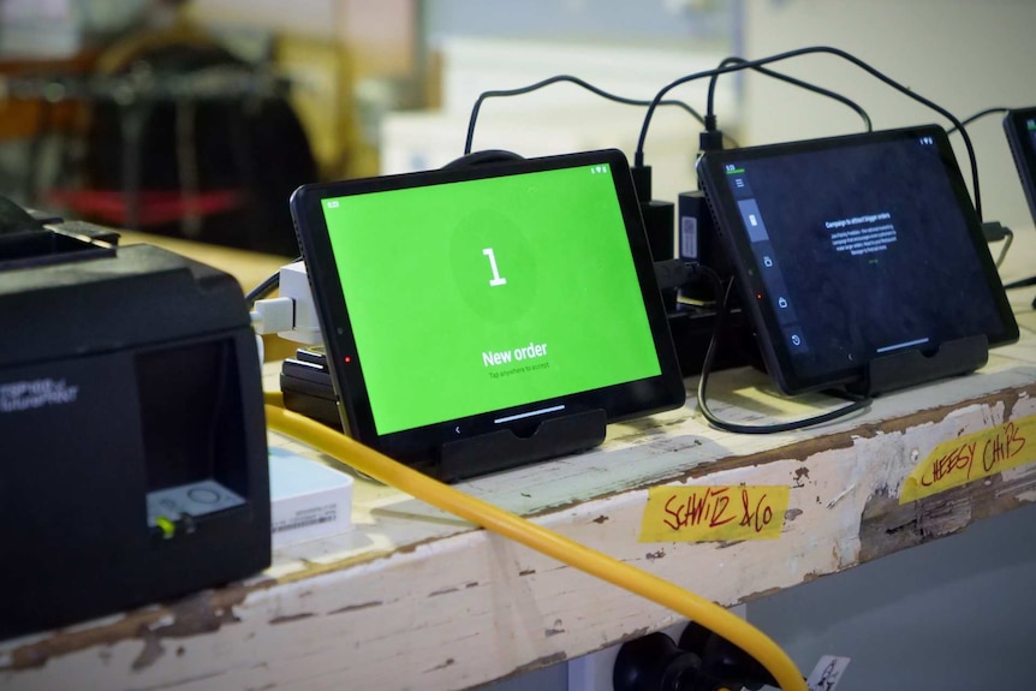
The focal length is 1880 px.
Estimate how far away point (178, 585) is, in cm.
85.1
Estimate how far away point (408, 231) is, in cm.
98.0
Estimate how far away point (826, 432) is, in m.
1.06
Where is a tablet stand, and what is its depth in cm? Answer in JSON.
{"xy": [521, 446], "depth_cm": 99.6}
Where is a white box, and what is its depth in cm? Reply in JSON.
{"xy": [307, 499], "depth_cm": 90.7}
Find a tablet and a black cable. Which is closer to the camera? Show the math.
Tablet: pixel (486, 298), depth ≈ 99.8 cm
Black cable: pixel (811, 51), depth ≈ 123.4 cm
Depths: 99.8 < 123.4
Closer: tablet
